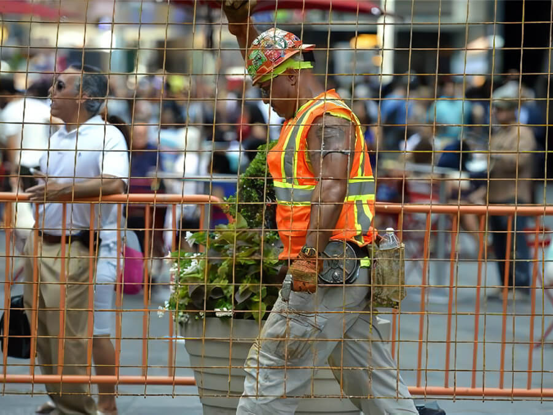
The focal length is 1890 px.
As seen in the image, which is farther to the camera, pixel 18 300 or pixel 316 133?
pixel 18 300

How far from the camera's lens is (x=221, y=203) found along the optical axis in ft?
31.6

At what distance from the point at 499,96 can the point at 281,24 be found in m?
24.8

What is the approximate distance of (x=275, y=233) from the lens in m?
9.97

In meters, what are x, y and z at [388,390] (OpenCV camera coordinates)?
(0.51, 0.83, 8.65)

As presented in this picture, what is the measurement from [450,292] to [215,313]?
1.21 meters

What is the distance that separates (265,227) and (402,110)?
2605 cm

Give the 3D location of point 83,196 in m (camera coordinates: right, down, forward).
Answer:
(-1.10, -0.06, 10.83)

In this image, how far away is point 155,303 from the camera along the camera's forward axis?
20991mm

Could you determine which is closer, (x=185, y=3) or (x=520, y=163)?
(x=185, y=3)

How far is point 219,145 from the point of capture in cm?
2847

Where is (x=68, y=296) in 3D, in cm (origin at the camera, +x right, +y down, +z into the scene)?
(-124, 53, 1129)

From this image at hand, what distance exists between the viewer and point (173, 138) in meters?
29.5

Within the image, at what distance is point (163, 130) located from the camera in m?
29.8

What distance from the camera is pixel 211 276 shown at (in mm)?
9905

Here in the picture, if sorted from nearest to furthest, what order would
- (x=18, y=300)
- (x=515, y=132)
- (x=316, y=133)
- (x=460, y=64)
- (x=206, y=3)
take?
(x=316, y=133), (x=18, y=300), (x=206, y=3), (x=515, y=132), (x=460, y=64)

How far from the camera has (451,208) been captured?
10.3 meters

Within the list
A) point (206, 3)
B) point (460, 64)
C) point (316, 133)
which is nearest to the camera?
point (316, 133)

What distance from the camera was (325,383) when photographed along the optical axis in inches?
380

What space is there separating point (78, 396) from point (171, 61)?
35.7 m

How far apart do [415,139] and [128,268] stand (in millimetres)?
16064

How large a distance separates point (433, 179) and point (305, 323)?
1.08 metres

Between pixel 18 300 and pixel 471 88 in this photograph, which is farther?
pixel 471 88
